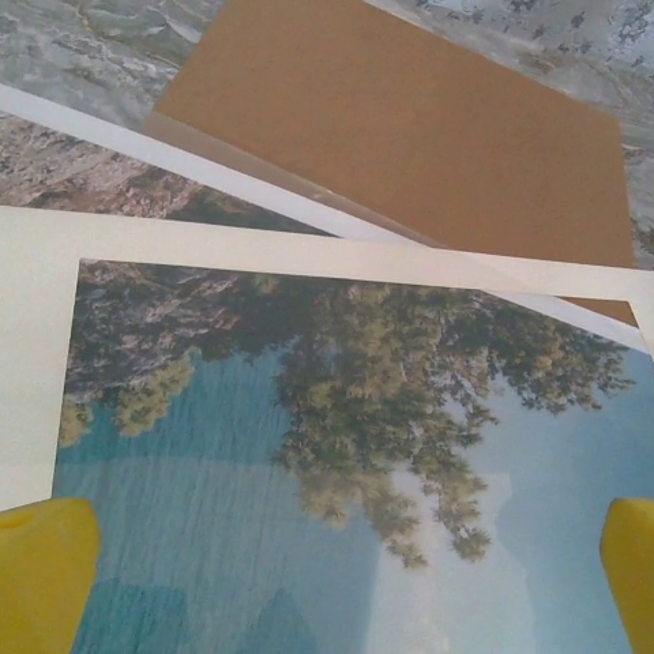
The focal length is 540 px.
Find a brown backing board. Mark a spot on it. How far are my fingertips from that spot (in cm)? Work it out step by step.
Where the fingertips would meet: pixel (349, 528), depth ≈ 9.3 cm
Brown backing board: pixel (403, 123), depth ≈ 34.2 cm
Ahead = object depth − fingertip depth = 34.2 − 9.3 = 24.9 cm
Right of the fingertips ≈ 3.8 cm
Down from the fingertips ≈ -16.6 cm
Straight-line distance = √(ahead² + right² + down²) = √(24.9² + 3.8² + (-16.6)²) = 30.2 cm
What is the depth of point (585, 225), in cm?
35.1
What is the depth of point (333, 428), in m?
0.23
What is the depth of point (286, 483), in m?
0.21
